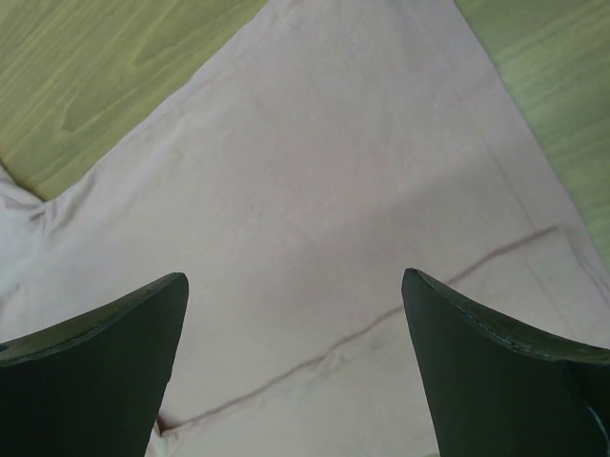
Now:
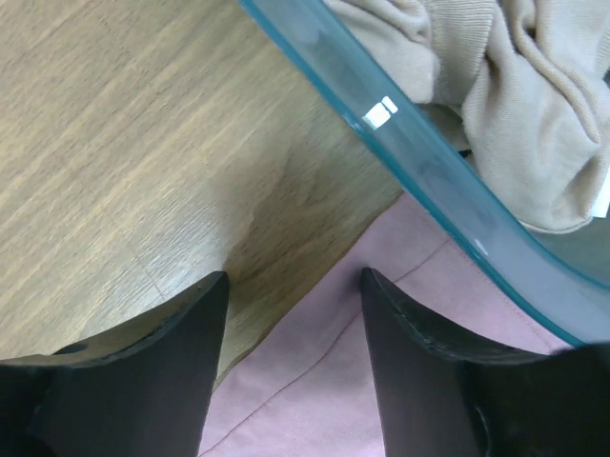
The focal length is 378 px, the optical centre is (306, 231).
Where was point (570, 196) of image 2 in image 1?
out of view
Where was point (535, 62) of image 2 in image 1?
out of view
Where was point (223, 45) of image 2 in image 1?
out of view
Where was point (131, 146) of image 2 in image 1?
out of view
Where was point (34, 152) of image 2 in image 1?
out of view
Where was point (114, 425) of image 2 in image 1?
on the gripper
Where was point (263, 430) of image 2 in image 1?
[250, 69]
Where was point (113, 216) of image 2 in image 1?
out of view
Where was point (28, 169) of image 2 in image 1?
out of view
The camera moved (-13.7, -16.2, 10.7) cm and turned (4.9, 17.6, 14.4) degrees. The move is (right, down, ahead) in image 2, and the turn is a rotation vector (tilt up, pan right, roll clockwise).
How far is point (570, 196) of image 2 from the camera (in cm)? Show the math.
Same point in image 1: out of view, so can't triangulate
Depth: about 11.7 cm
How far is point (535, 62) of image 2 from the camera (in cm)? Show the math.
Same point in image 1: out of view, so can't triangulate
Depth: about 10.7 cm
